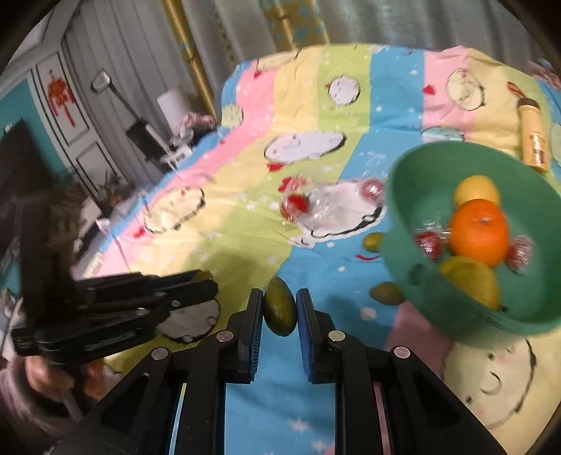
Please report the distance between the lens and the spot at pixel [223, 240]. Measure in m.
0.266 meters
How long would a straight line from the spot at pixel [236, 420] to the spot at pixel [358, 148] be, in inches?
15.9 inches
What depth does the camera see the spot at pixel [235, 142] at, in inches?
20.1 inches
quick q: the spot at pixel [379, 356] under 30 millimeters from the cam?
no
